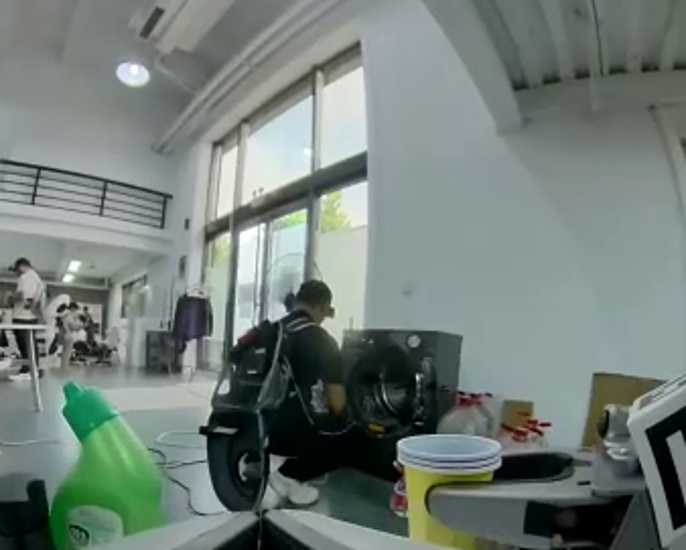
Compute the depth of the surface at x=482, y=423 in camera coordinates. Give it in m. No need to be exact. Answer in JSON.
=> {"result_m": 1.4}
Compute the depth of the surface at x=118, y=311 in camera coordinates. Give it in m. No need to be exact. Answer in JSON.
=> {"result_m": 5.6}
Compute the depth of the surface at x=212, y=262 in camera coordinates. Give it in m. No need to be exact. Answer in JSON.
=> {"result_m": 4.8}
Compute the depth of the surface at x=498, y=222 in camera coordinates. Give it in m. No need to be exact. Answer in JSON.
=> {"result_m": 2.2}
